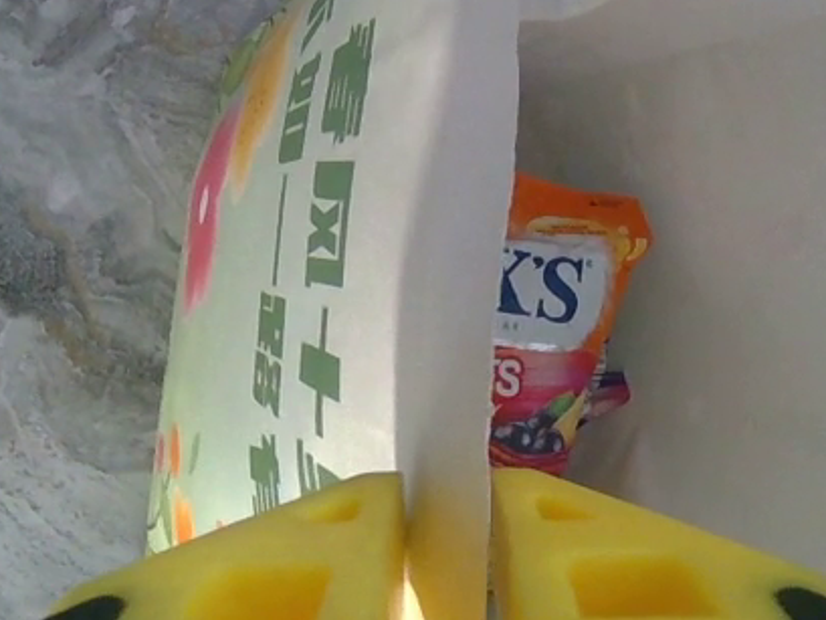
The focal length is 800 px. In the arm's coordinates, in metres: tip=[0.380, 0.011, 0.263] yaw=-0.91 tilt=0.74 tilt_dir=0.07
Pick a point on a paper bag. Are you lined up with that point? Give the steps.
Paper bag: at (778, 1)
Where the gripper would land if it went straight down: (443, 511)
Error right in the picture ≈ 0.125 m
Error up in the picture ≈ 0.108 m
Picture right, in the arm's axes = (cos(yaw), sin(yaw)) = (cos(-0.91), sin(-0.91)) = (0.614, -0.790)
Picture up, in the arm's axes = (-sin(yaw), cos(yaw)) = (0.790, 0.614)
Move = error right · picture right + error up · picture up = 0.125 · (0.614, -0.790) + 0.108 · (0.790, 0.614) = (0.162, -0.032) m
Goal = tip + move = (0.380, 0.011) + (0.162, -0.032) = (0.542, -0.021) m
Distance to move = √(0.162² + (-0.032)²) = 0.165 m
Lined up (within 0.02 m)? 0.165 ≥ 0.02, so no
